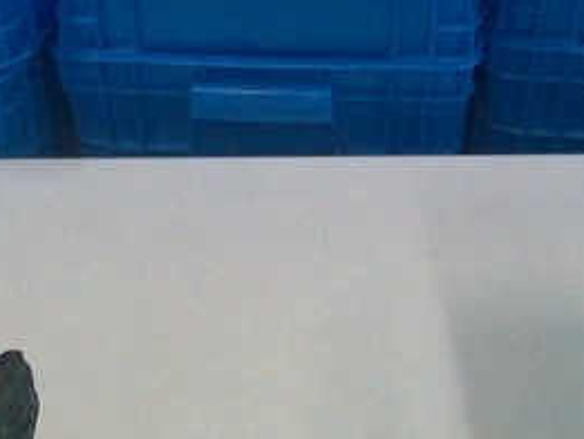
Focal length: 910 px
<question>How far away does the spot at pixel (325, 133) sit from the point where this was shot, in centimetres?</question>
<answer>66.2 centimetres</answer>
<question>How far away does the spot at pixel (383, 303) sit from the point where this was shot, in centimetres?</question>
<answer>49.4 centimetres</answer>
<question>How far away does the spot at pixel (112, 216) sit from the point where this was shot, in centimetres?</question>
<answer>56.8 centimetres</answer>
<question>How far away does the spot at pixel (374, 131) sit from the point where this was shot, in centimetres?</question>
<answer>66.3 centimetres</answer>
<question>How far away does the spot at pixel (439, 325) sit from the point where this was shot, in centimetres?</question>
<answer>47.6 centimetres</answer>
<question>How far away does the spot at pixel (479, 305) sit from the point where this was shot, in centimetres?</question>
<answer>48.9 centimetres</answer>
